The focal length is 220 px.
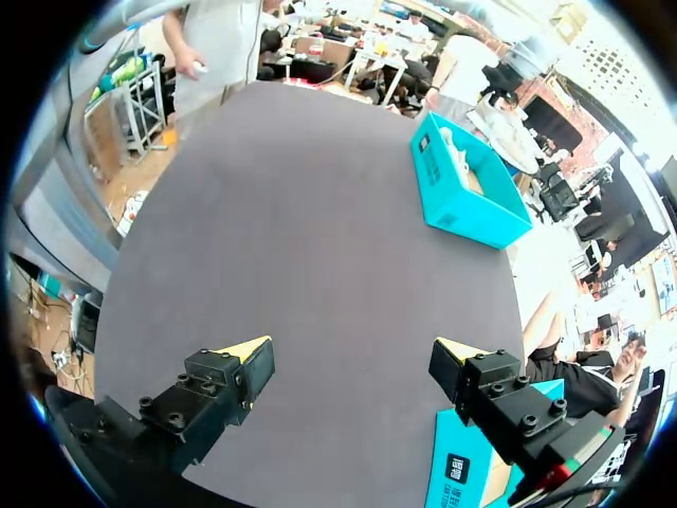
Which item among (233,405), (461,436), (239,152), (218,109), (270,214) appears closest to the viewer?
(233,405)

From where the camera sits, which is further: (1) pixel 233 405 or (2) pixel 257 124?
(2) pixel 257 124

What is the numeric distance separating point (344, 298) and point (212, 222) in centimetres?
27.6

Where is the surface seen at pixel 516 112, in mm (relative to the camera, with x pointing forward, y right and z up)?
(372, 433, 392)

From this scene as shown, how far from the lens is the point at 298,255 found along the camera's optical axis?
0.372 meters

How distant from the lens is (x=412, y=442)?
0.281 meters

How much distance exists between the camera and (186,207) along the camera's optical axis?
0.335 meters

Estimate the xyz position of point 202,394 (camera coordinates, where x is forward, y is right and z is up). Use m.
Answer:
(0.052, -0.051, -0.045)

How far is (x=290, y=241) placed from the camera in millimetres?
379

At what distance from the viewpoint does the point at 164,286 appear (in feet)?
0.875

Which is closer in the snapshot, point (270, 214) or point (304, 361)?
point (304, 361)

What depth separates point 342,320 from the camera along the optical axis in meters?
0.348

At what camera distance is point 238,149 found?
0.434 metres

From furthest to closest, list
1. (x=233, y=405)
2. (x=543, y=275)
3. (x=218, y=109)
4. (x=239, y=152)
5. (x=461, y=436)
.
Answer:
(x=543, y=275) > (x=218, y=109) > (x=239, y=152) > (x=461, y=436) > (x=233, y=405)

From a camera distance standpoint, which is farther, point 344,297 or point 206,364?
point 344,297

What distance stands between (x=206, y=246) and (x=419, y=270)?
406 mm

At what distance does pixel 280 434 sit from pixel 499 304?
56.2cm

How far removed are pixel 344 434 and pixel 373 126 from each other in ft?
2.685

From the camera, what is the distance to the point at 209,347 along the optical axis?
261 millimetres

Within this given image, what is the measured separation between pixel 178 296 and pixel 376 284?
34.3 cm

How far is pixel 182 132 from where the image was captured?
61.8 cm

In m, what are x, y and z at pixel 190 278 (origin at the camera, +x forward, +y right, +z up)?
(0.291, -0.264, -0.030)

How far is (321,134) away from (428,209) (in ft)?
1.158
